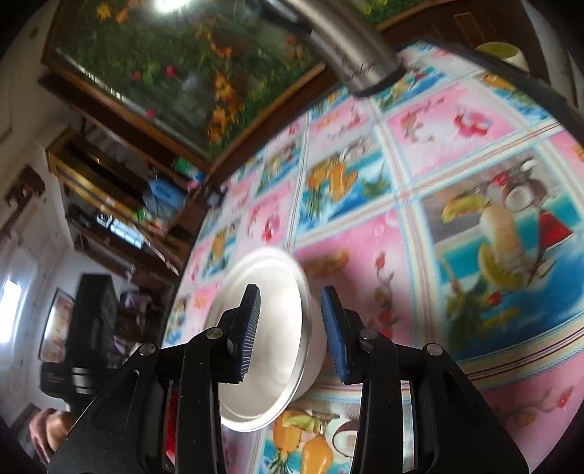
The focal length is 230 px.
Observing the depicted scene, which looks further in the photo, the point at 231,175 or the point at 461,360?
the point at 231,175

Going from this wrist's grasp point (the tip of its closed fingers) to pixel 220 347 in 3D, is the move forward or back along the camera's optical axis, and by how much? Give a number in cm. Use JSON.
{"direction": "back", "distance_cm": 5.7}

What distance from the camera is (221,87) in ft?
3.373

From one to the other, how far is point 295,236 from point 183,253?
7.778 feet

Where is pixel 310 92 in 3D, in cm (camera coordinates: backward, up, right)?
(-98.5, 75.6, 11.1)

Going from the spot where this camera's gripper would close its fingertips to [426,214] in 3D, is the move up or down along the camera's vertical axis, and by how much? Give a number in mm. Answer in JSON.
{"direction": "up", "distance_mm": 55}

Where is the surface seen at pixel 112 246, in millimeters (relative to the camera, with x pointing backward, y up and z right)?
(-2976, -136, -3013)

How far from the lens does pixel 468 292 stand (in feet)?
0.333

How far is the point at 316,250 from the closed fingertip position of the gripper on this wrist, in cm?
10.6

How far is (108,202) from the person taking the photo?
68.84 inches

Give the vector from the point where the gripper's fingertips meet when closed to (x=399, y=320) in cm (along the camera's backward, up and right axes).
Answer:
(-0.1, -1.8, 7.2)

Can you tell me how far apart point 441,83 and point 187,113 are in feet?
4.791

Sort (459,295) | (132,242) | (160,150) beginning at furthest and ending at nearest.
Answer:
(132,242) > (160,150) > (459,295)

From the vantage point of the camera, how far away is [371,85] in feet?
0.943

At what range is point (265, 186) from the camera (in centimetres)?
43.4

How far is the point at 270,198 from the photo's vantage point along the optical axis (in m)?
0.381

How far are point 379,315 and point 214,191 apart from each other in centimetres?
58.8

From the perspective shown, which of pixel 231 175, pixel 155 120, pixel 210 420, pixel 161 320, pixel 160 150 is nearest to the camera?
pixel 210 420

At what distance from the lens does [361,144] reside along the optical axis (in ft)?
0.862

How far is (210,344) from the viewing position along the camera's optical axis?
0.070m

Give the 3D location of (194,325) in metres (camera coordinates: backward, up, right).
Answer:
(-0.365, -0.160, -0.174)

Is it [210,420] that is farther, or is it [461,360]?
[461,360]

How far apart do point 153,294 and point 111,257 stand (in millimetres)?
1346

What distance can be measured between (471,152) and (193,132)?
158.4cm

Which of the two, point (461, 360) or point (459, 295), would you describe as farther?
point (459, 295)

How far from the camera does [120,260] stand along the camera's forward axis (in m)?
3.801

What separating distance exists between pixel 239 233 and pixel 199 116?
1226 mm
